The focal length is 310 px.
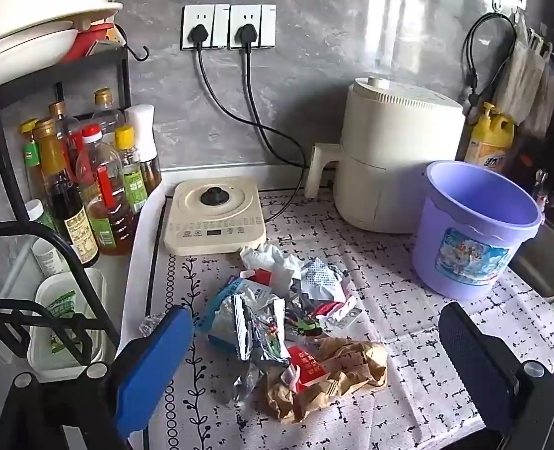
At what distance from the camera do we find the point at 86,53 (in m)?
0.292

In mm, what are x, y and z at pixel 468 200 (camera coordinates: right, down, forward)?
(333, -43, 458)

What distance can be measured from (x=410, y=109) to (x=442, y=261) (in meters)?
0.231

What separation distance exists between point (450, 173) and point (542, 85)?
0.535 m

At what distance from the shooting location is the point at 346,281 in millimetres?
445

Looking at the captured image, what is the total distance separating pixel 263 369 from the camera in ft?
0.978

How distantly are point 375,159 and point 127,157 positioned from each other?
1.374ft

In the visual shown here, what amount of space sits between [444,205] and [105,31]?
553 mm

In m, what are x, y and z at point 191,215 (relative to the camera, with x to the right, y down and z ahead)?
(-0.152, -0.016, 0.531)

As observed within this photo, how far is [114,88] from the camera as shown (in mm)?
495

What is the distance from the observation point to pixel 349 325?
37.9 cm

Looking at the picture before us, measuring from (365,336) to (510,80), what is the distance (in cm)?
72.5

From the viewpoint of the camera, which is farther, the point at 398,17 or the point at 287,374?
the point at 398,17

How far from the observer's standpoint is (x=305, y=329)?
0.351 metres

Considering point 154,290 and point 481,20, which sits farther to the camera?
point 481,20

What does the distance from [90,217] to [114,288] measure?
0.398 ft

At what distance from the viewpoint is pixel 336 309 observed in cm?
35.9

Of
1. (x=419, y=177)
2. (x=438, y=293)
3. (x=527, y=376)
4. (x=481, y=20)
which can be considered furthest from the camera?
(x=481, y=20)

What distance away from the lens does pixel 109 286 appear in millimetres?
423

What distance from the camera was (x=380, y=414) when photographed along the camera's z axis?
0.276 metres

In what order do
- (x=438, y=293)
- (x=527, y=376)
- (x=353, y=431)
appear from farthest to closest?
(x=438, y=293), (x=353, y=431), (x=527, y=376)

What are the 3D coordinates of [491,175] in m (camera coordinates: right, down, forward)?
(0.362, -0.084, 0.422)

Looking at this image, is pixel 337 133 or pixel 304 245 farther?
pixel 337 133
